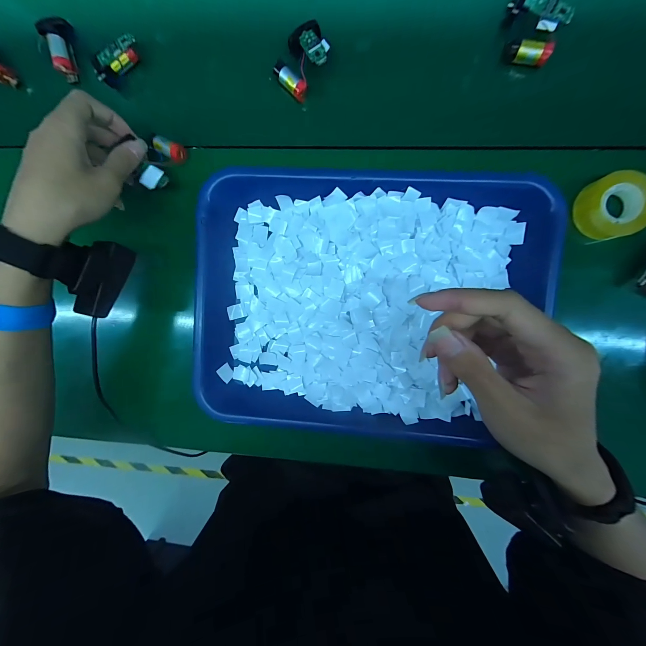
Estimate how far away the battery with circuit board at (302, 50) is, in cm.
26.3
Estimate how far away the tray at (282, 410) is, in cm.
27.6
